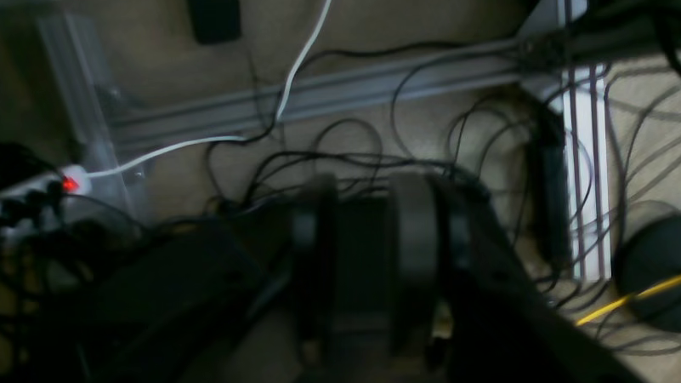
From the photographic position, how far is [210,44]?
0.38m

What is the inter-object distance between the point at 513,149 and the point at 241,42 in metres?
0.23

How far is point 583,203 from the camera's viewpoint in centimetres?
35.5

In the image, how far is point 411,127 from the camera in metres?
0.37

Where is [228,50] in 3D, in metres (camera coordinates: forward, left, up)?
(0.381, 0.087, 0.109)

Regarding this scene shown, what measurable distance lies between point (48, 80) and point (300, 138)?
0.20 meters

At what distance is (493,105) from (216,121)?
222mm

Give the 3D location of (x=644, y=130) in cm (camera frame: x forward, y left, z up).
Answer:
(34.4, -23.5, 4.7)

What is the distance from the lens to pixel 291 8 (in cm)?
36.8

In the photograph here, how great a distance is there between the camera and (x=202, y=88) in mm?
389

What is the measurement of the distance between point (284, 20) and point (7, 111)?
241 millimetres

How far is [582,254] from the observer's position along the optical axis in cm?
36.4

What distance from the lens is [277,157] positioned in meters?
0.39

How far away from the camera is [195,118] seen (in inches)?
15.54

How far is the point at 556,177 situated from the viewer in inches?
13.85

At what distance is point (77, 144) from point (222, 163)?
0.12m

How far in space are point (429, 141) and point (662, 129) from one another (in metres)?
0.18

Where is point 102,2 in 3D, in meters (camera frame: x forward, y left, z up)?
(0.388, 0.184, 0.145)
